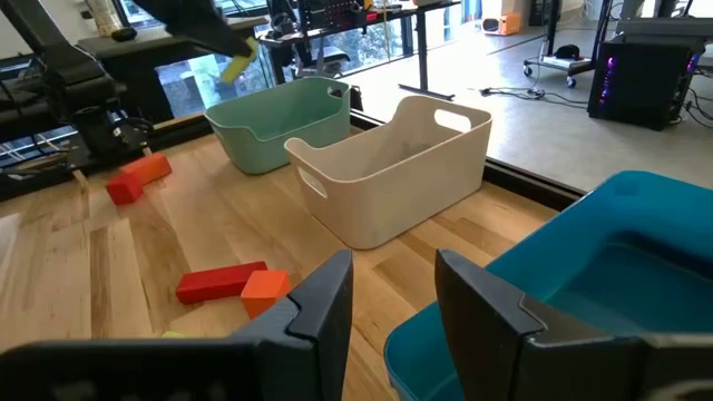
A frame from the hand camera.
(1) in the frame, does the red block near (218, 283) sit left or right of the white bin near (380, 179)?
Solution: Left
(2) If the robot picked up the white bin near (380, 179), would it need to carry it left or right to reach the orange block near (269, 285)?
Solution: Left
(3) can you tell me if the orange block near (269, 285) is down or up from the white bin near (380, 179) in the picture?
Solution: Down
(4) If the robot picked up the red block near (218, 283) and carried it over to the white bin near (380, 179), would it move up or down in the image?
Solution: Up
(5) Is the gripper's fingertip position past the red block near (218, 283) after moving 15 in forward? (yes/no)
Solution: Yes
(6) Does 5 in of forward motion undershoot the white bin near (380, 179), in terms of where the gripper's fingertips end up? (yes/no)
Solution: Yes
